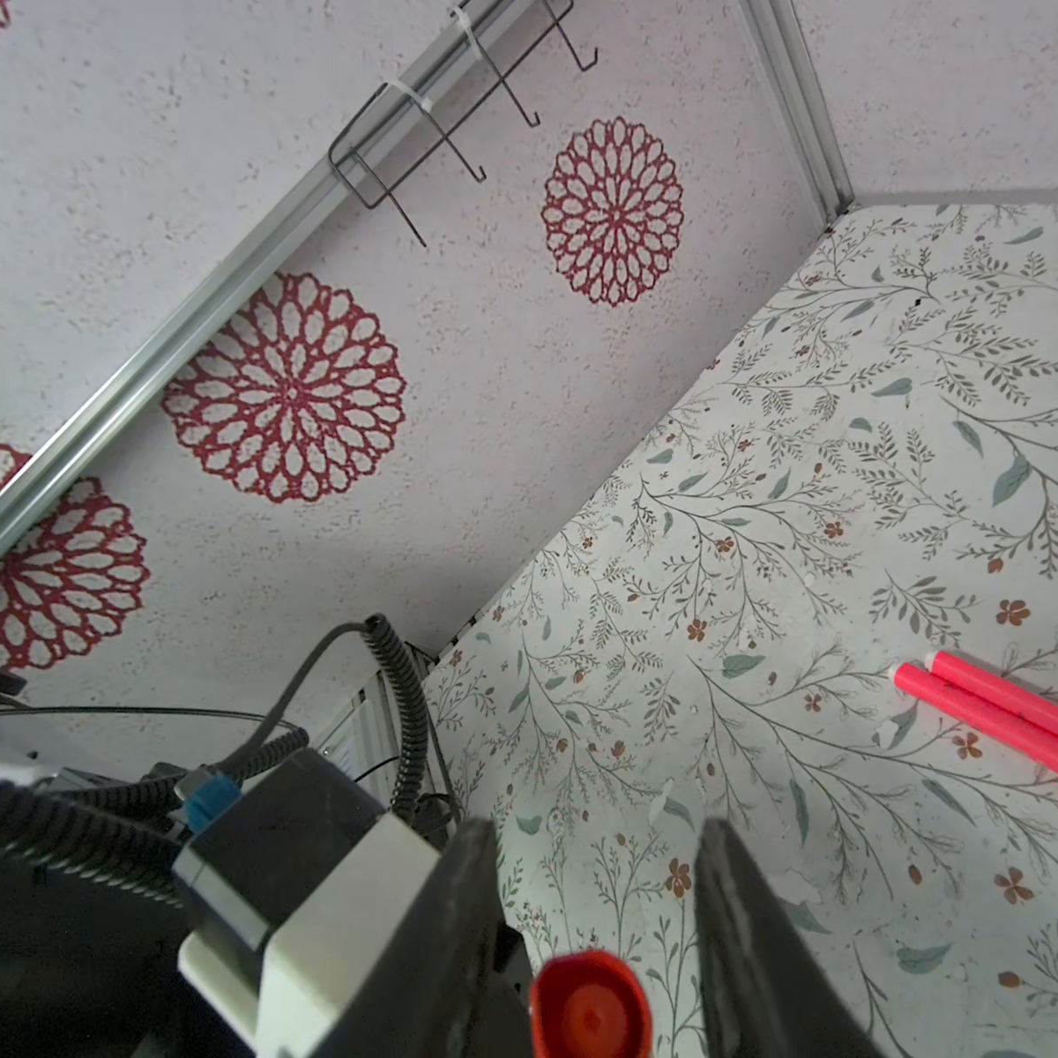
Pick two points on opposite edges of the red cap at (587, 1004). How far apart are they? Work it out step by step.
Physical span ≈ 1.7 cm
Edge pixels: (530, 1004), (648, 1004)
Apparent span = 648 - 530 = 118 px
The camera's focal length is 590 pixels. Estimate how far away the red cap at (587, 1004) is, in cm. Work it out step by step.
Depth = focal length * physical span / apparent span = 590 * 1.7 / 118 = 8.5 cm
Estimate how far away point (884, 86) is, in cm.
59.0
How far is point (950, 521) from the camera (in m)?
0.396
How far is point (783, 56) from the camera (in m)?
0.631
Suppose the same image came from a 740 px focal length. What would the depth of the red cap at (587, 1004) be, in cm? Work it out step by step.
Depth = focal length * physical span / apparent span = 740 * 1.7 / 118 = 10.7 cm
